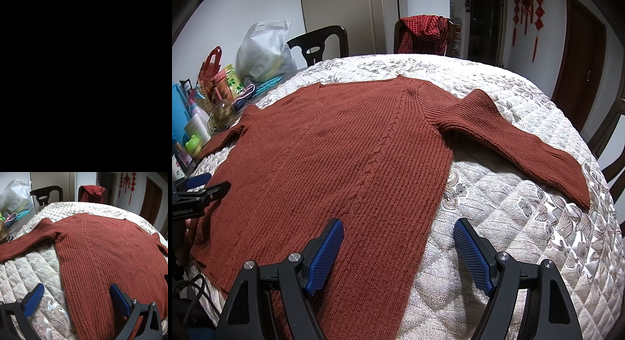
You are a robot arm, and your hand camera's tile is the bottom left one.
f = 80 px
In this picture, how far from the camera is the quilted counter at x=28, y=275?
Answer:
The camera is 11.2 cm from the quilted counter at x=28, y=275.
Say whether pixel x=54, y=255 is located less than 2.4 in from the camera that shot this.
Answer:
No
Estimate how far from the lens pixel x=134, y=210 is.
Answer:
About 180.7 cm.
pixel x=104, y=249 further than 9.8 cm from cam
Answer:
Yes
